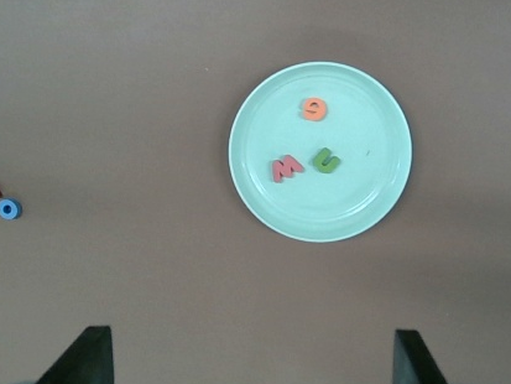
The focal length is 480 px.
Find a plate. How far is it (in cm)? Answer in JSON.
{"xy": [319, 203], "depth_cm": 55.4}
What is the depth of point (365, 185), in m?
0.547
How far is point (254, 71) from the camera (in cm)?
53.4
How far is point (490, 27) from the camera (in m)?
0.509
